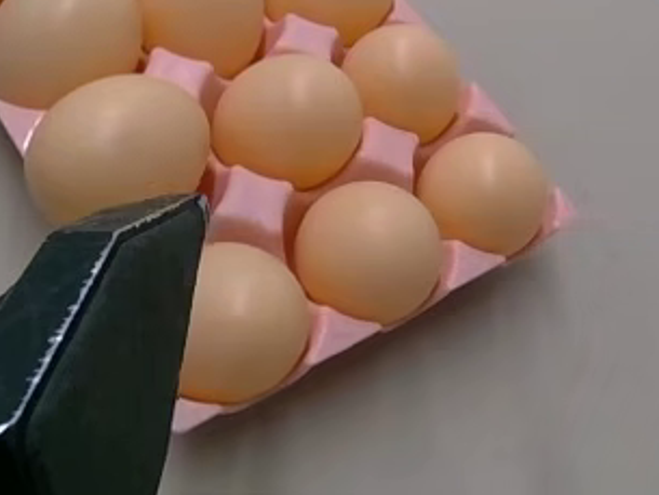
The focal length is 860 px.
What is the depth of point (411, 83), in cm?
26.0
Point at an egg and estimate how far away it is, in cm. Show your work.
Location: (126, 139)
Endpoints: (25, 165), (205, 121)
Size in pixels = √((205 - 25)² + (165 - 121)²) = 185 px
Physical size ≈ 4.5 cm
Depth = focal length · physical size / size in pixels = 860 · 4.5 / 185 = 20.9 cm
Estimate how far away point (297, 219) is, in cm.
23.8
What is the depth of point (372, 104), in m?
0.259
